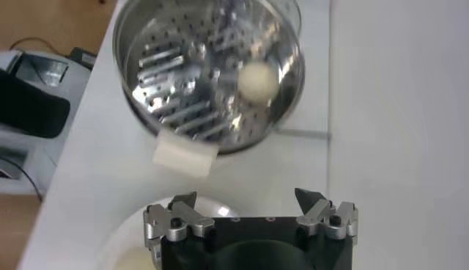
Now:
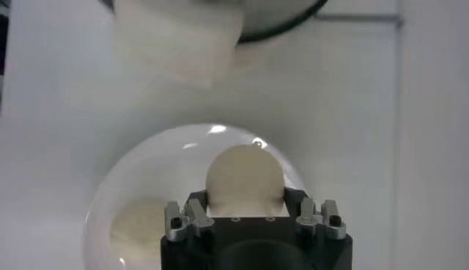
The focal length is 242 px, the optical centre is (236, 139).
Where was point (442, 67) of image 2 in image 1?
[358, 166]
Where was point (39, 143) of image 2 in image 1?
[75, 198]
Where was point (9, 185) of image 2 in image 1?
[46, 227]
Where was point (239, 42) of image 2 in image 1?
[217, 153]
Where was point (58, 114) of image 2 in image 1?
[92, 179]
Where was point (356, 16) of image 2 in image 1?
[299, 129]
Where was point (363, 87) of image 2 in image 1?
[303, 176]
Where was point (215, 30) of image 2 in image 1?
[204, 154]
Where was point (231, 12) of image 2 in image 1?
[212, 147]
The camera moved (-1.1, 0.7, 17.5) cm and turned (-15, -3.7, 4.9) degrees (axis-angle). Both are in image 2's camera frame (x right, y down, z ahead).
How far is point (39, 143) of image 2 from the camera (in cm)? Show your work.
In image 1: (75, 198)
Lens distortion: small
Corrected for the turn = (75, 198) rotated by (15, 3.7, -4.9) degrees = (104, 144)
Parallax in x = 104 − 39 = 65 px
Pixels from centre = 104 − 236 = -132 px
Depth = (focal length × move right − pixels from centre × move ahead) ÷ parallax = (242 × (-1.1) − (-132) × 17.5) ÷ 65 = (-266.2 − (-2310)) ÷ 65 = 2043.8 ÷ 65 = 31.4 cm
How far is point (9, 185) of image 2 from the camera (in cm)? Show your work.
In image 1: (46, 227)
Lens distortion: small
Corrected for the turn = (46, 227) rotated by (15, 3.7, -4.9) degrees = (85, 171)
Parallax in x = 85 − 9 = 76 px
Pixels from centre = 85 − 236 = -151 px
Depth = (focal length × move right − pixels from centre × move ahead) ÷ parallax = (242 × (-1.1) − (-151) × 17.5) ÷ 76 = (-266.2 − (-2642.5)) ÷ 76 = 2376.3 ÷ 76 = 31.3 cm
